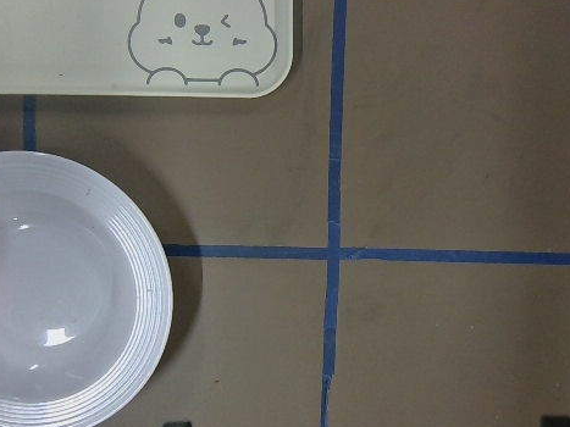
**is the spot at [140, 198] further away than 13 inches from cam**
Yes

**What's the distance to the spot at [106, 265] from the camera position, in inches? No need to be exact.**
Its depth is about 18 inches.

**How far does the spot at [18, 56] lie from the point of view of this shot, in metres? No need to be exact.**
The depth is 0.46 metres.

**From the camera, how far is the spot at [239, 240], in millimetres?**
It's 468 millimetres away.

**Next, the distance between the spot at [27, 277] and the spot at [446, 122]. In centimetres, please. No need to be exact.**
About 36 centimetres, straight-line.

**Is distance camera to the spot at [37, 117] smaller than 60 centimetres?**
Yes

